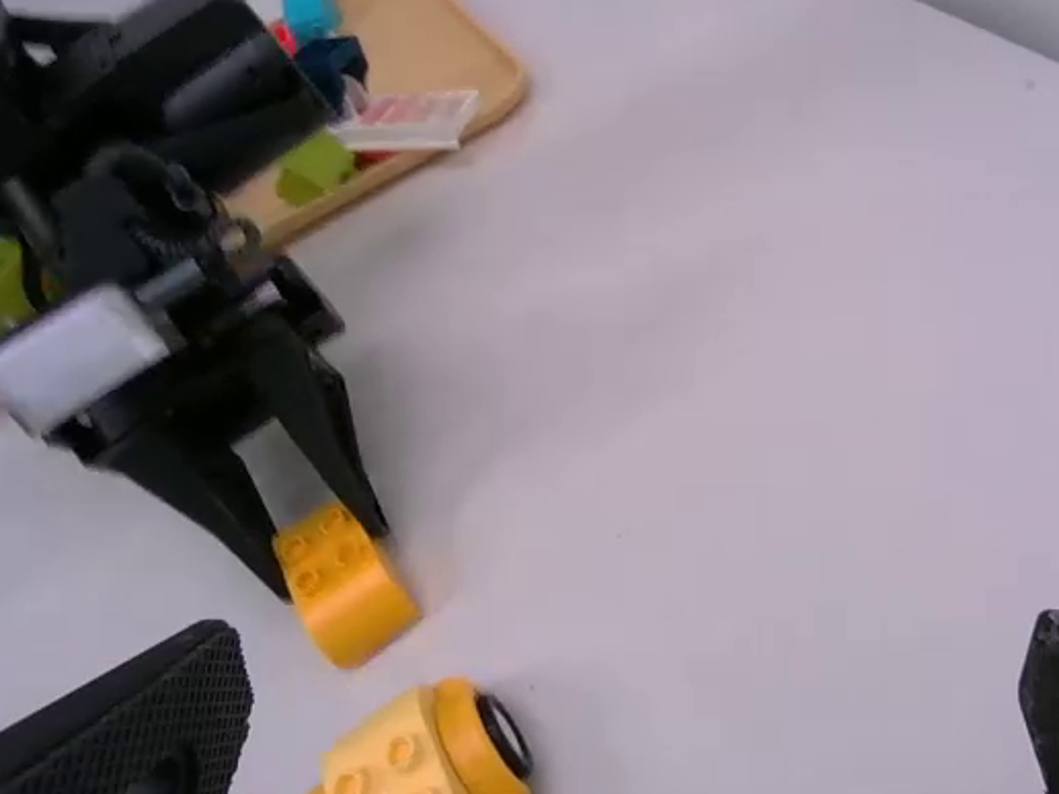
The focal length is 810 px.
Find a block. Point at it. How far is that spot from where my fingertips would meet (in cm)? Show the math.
Where the fingertips would meet: pixel (632, 661), depth ≈ 9.5 cm
Block: pixel (351, 604), depth ≈ 27.3 cm
Forward = object depth - fingertip depth = 27.3 - 9.5 = 17.8 cm
Right of the fingertips ≈ -9.4 cm
Down from the fingertips ≈ 4.6 cm
Total distance = √(forward² + right² + down²) = √(17.8² + (-9.4)² + 4.6²) = 20.6 cm
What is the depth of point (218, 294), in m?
0.274
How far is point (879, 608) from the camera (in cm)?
24.6
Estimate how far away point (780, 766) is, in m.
0.226
